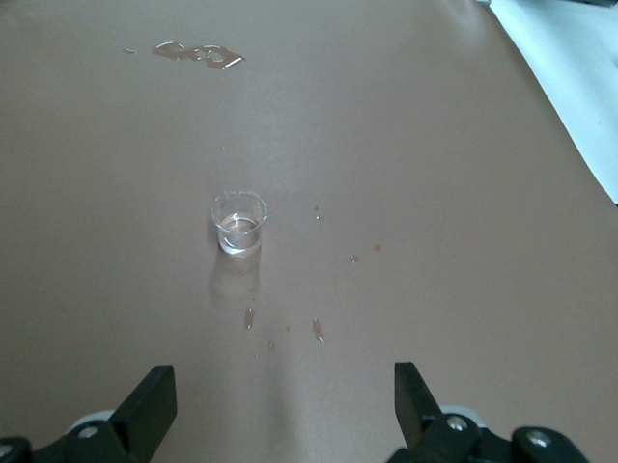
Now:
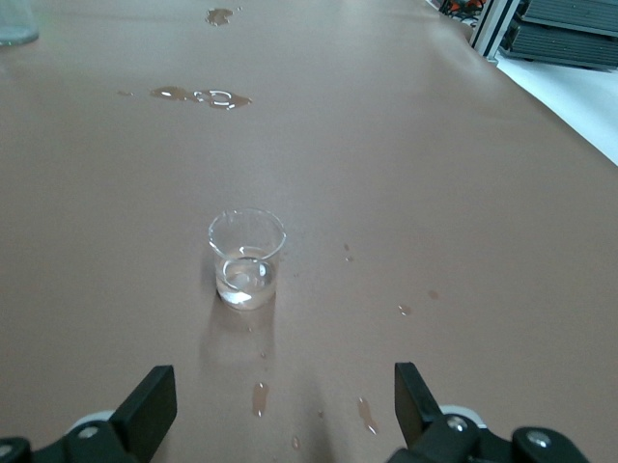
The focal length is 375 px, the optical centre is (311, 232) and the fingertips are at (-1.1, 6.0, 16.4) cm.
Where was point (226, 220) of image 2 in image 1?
[223, 198]
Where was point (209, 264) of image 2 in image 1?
[213, 225]
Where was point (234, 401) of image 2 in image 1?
[232, 319]
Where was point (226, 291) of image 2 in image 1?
[226, 246]
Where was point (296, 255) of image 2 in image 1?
[278, 214]
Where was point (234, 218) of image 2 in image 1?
[229, 196]
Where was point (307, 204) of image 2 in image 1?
[289, 169]
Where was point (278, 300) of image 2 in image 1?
[263, 251]
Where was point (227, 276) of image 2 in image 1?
[226, 236]
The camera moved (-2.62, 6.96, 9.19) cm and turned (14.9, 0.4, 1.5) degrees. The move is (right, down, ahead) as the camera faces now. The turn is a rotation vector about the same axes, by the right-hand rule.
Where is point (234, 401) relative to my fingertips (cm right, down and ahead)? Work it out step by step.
Same point in image 1: (232, 319)
Lens distortion: small
Corrected for the turn = (232, 319) rotated by (-14.9, -0.4, -1.5) degrees = (225, 434)
Disparity in y = 434 - 401 = 33 px
Pixels from centre = 434 - 232 = 202 px
Depth = (focal length * move down - pixels from centre * move ahead) / disparity = (375 * 6.96 - 202 * 9.19) / 33 = (2610 - 1856.38) / 33 = 753.62 / 33 = 22.8 cm
Right of the camera = (x - centre x) * depth / focal length = (234 - 311) * 22.8 / 375 = -4.7 cm
Down from the camera = (y - centre y) * depth / focal length = (401 - 232) * 22.8 / 375 = 10.3 cm
From the fingertips = (right, down, depth) - fingertips = (-4.7, 10.3, 22.8) - (-1.1, 6.0, 16.4) = (-3.6, 4.3, 6.4) cm
If I closed now, would that point be between the fingertips? no
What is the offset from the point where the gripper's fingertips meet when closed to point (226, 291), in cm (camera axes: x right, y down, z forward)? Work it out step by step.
Same point in image 1: (226, 246)
Lens distortion: small
Corrected for the turn = (226, 246) rotated by (-14.9, -0.4, -1.5) degrees = (221, 349)
Disparity in y = 349 - 291 = 58 px
Pixels from centre = 349 - 232 = 117 px
Depth = (focal length * move down - pixels from centre * move ahead) / disparity = (375 * 6.96 - 117 * 9.19) / 58 = (2610 - 1075.23) / 58 = 1534.77 / 58 = 26.5 cm
Right of the camera = (x - centre x) * depth / focal length = (226 - 311) * 26.5 / 375 = -6.0 cm
Down from the camera = (y - centre y) * depth / focal length = (291 - 232) * 26.5 / 375 = 4.2 cm
From the fingertips = (right, down, depth) - fingertips = (-6.0, 4.2, 26.5) - (-1.1, 6.0, 16.4) = (-4.9, -1.8, 10.1) cm
If I closed now, would that point be between the fingertips? no
